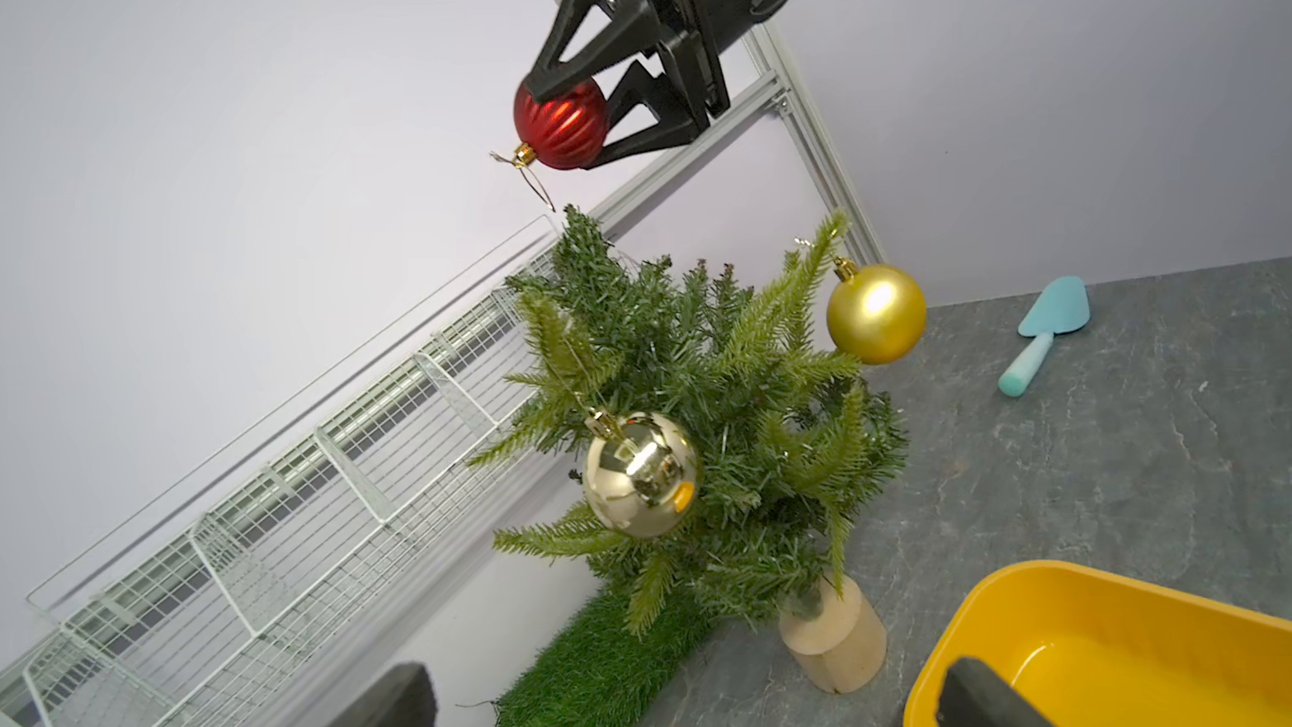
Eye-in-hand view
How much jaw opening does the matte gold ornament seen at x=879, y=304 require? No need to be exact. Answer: 0.06 m
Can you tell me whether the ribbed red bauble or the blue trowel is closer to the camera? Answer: the ribbed red bauble
